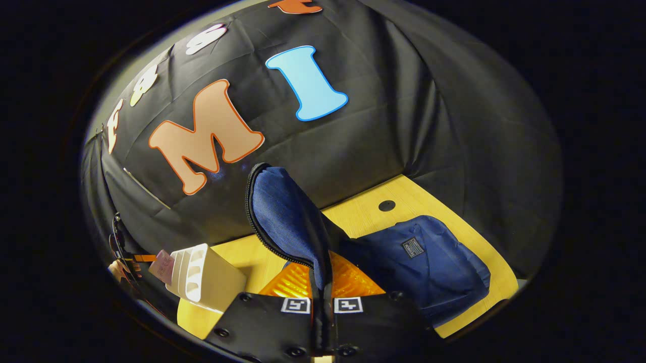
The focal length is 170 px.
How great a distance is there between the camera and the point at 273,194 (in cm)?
10.8

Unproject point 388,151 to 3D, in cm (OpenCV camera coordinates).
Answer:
(21.6, -12.9, 48.5)

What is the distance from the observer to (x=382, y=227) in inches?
15.61

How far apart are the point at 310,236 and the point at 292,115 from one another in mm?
378

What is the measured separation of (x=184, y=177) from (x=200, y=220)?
0.760 feet

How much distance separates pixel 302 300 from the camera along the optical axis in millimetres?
61

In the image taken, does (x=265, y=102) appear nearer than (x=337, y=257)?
No

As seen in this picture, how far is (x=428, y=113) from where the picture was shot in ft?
1.342

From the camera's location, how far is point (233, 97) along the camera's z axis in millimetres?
321

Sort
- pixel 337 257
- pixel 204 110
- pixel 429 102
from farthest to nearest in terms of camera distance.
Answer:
1. pixel 429 102
2. pixel 204 110
3. pixel 337 257

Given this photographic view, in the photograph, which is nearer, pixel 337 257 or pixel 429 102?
pixel 337 257

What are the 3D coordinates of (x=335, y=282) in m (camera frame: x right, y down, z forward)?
(0.008, 0.070, 0.087)

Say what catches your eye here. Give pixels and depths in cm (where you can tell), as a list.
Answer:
- pinkish book (162, 264)
- white bookshelf (202, 275): 24.4 cm
- wooden table (373, 212): 46.0 cm
- schoolbag (428, 267)

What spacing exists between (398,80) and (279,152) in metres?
0.451

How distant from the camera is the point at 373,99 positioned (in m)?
0.388

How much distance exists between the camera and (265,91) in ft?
1.097

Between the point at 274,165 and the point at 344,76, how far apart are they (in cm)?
35.3

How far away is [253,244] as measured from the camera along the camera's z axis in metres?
0.565
